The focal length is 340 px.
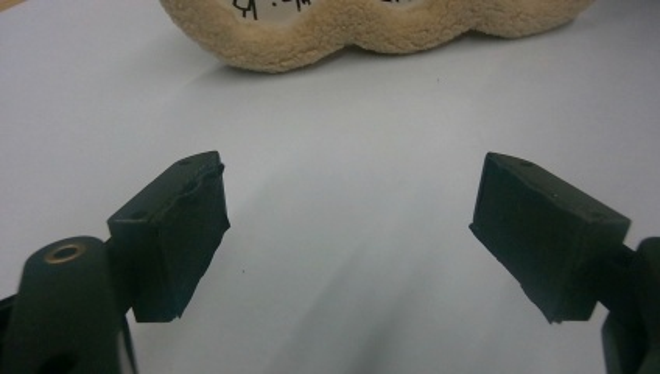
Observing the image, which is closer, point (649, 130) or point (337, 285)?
point (337, 285)

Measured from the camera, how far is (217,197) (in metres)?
0.096

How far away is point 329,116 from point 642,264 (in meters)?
0.163

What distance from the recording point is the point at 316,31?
0.705 ft

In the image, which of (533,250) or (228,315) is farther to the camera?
(228,315)

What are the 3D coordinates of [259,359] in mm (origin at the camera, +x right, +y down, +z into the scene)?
(-26, 65, 127)

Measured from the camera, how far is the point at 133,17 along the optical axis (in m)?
0.287

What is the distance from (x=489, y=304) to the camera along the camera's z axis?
0.447 ft

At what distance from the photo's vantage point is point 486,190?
0.096 metres

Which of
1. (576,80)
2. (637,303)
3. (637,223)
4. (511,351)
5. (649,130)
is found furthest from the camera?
(576,80)

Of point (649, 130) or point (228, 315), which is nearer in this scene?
point (228, 315)

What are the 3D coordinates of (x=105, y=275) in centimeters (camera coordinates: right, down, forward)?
(-4.1, 1.6, 6.2)

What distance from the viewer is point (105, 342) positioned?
50mm

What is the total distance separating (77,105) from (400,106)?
208 millimetres

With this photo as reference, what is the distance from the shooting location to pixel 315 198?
169 mm

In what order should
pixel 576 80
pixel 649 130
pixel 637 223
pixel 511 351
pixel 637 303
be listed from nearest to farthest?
pixel 637 303 → pixel 511 351 → pixel 637 223 → pixel 649 130 → pixel 576 80

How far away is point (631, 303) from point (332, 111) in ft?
0.552

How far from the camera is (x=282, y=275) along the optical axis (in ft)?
0.478

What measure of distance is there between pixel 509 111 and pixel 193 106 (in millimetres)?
196

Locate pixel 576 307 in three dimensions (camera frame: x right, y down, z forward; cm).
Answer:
(5.5, 2.7, 7.4)

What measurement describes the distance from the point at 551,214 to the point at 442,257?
0.077 metres

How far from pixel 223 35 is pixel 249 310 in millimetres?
160

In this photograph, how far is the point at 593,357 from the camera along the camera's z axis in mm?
124
